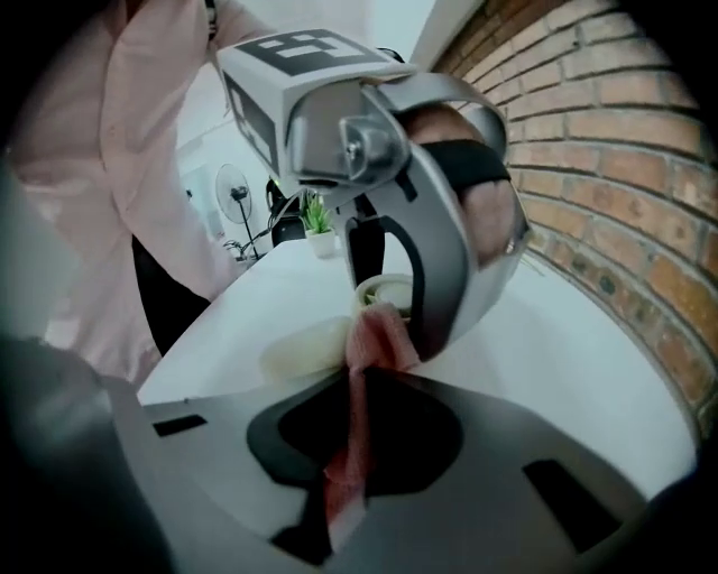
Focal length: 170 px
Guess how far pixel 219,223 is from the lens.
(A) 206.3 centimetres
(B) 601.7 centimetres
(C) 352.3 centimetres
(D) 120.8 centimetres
A
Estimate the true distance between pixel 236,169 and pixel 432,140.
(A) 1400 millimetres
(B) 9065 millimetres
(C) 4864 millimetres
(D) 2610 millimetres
D
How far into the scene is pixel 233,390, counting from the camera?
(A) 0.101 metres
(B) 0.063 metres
A
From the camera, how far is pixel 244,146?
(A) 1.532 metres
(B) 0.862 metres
A
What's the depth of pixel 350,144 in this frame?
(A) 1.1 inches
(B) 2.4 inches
B
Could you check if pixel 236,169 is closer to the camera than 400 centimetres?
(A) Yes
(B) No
A
